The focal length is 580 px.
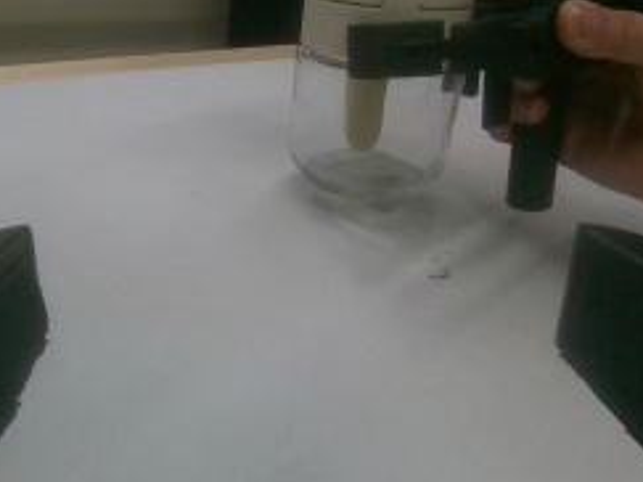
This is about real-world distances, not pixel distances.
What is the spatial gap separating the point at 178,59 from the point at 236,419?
457mm

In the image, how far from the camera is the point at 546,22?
232mm

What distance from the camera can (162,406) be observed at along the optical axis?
18.4 centimetres

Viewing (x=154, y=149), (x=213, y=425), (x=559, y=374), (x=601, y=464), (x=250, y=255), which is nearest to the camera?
(x=213, y=425)

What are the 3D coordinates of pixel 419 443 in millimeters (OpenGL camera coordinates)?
(31, -66, -197)

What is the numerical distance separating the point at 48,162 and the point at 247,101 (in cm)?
17.2

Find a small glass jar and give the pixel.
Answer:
[371, 125]

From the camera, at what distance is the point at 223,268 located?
0.252 meters

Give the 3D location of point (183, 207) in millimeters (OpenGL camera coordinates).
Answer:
(-70, 17, -287)

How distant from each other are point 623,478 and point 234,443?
0.423 ft

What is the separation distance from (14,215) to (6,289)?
0.672 feet

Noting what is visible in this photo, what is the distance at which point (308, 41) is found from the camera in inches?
10.91

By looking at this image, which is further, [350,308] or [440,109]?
[440,109]

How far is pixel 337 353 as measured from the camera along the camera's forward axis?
224 millimetres

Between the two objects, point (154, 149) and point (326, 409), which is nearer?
point (326, 409)

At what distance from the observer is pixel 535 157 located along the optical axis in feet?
0.998

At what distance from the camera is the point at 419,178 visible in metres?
0.299

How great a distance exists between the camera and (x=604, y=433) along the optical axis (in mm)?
222
